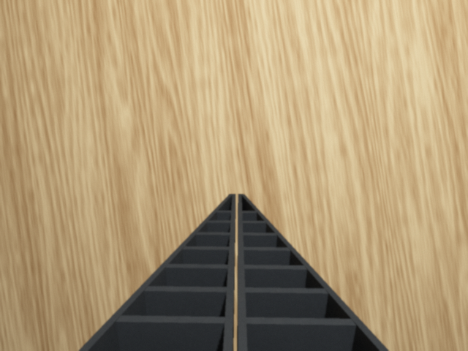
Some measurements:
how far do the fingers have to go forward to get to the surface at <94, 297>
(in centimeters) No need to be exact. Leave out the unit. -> 4
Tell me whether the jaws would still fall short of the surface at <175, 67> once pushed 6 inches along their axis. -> No
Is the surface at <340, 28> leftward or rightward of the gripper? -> right
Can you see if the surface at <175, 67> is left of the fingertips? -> Yes
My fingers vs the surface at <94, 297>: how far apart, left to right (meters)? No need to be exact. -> 0.10 left
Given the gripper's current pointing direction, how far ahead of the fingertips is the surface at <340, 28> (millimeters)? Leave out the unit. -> 88
